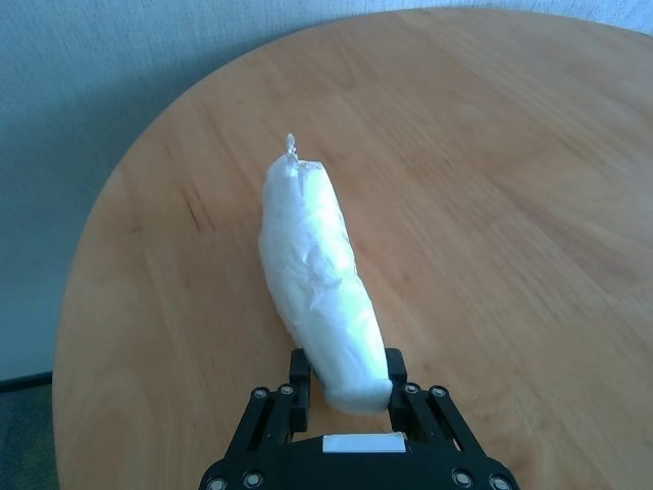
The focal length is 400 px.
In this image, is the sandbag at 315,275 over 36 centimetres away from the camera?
Nope
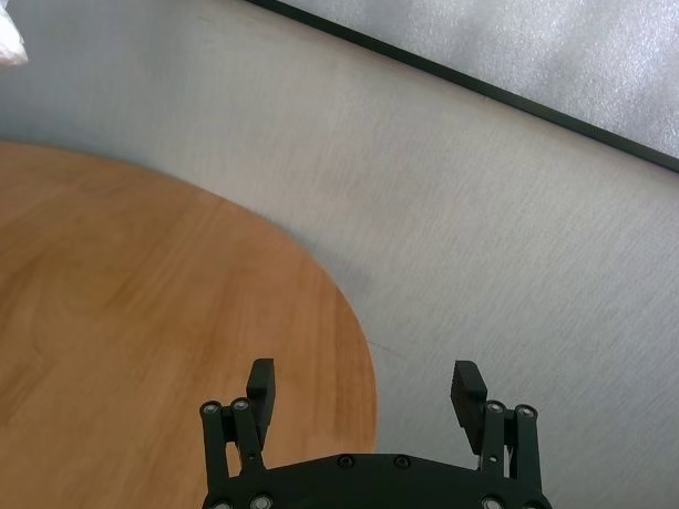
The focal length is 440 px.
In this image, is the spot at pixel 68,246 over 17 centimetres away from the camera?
Yep
